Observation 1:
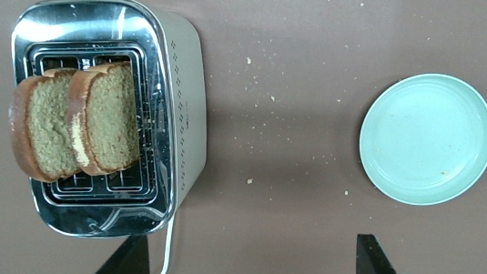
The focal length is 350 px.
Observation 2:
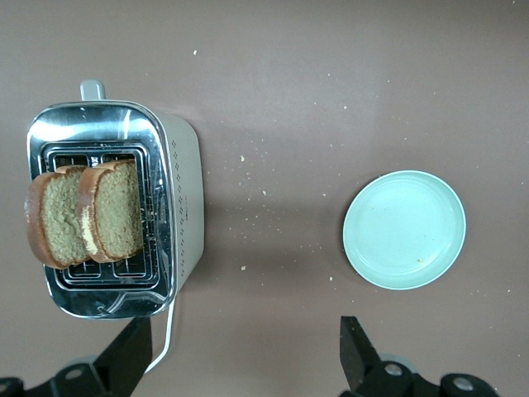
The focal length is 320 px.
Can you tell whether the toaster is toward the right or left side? left
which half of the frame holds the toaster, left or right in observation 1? left
